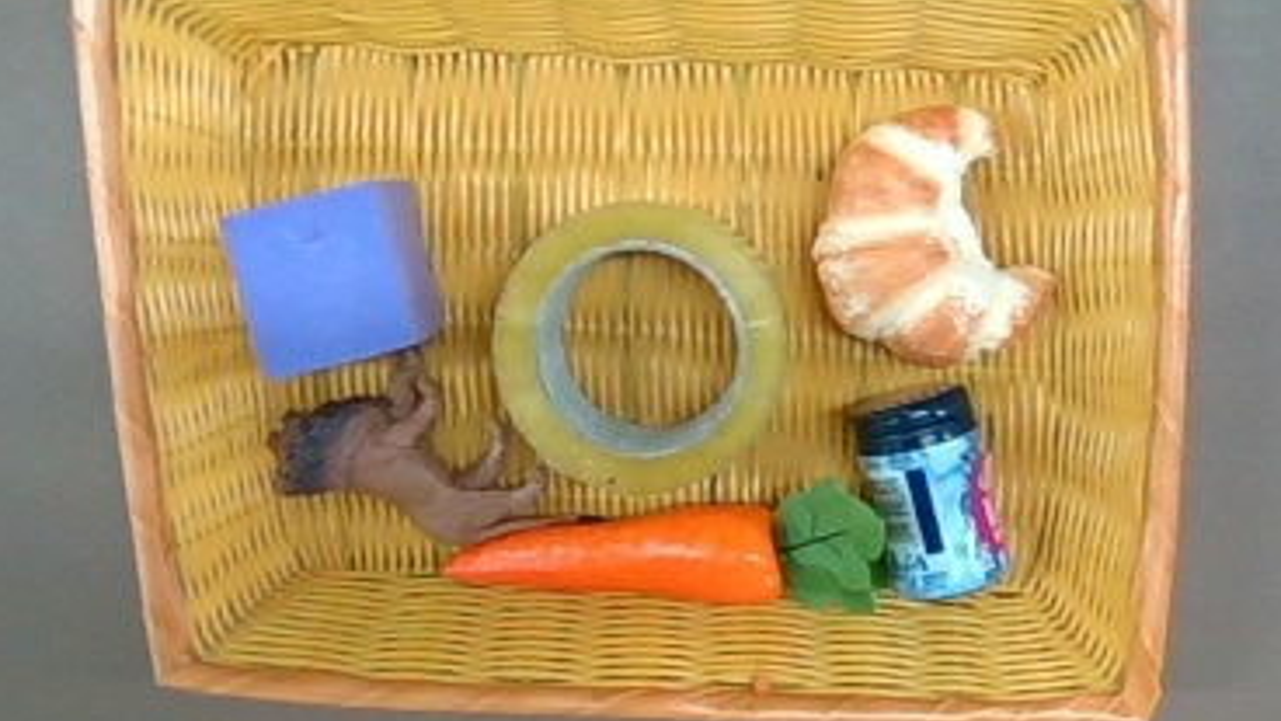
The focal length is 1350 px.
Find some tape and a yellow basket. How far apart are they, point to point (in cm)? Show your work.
Tape: at (600, 451), depth ~ 52.6 cm
Yellow basket: at (544, 78), depth ~ 53.1 cm
Gap in the image plane ~ 14.9 cm
Depth gap = 53.1 - 52.6 = 0.5 cm
Distance = sqrt(gap in the image plane**2 + depth gap**2) = sqrt(14.9**2 + 0.5**2) = 14.9 cm
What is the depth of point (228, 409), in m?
0.54
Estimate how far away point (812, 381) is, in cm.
54.8
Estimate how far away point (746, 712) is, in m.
0.52
